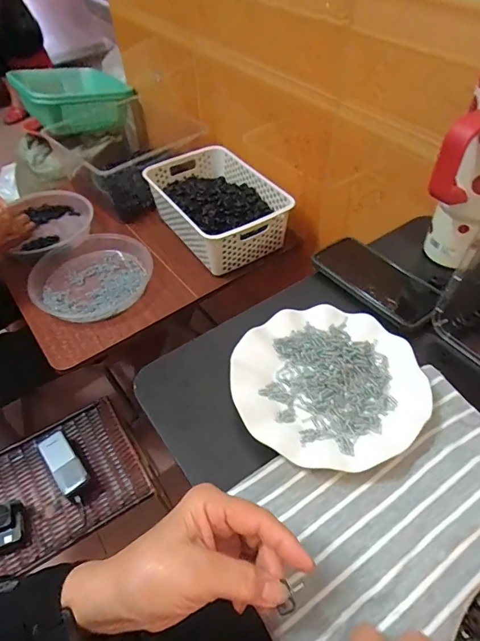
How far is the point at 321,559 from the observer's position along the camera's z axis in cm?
32.8

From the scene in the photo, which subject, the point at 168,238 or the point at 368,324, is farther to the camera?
the point at 168,238

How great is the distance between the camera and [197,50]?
101.0cm

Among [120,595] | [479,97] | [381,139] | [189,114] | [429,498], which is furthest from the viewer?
[189,114]

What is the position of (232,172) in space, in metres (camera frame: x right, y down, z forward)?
(-0.019, -0.357, 1.005)

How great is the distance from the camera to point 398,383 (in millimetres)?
412

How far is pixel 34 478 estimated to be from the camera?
2.672 feet

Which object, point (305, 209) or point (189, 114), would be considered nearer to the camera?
point (305, 209)

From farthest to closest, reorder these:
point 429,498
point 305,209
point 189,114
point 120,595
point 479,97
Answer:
point 189,114 > point 305,209 > point 479,97 > point 429,498 > point 120,595

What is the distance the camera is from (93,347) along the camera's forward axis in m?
0.727

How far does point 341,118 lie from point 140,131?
2.749ft

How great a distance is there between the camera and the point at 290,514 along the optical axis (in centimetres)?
34.9

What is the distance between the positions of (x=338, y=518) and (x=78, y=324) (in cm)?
60.3

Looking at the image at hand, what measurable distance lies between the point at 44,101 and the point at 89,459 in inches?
41.55

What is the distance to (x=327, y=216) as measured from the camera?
850 millimetres

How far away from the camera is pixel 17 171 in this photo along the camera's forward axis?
63.99 inches

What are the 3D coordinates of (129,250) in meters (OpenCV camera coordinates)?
(-0.243, -0.154, 0.915)

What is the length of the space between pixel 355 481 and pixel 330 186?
61.1 centimetres

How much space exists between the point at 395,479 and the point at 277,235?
594mm

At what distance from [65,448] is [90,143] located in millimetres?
942

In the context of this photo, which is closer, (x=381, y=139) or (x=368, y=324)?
(x=368, y=324)

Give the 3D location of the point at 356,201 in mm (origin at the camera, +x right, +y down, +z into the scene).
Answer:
(212, -217, 760)

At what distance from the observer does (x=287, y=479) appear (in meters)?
0.363
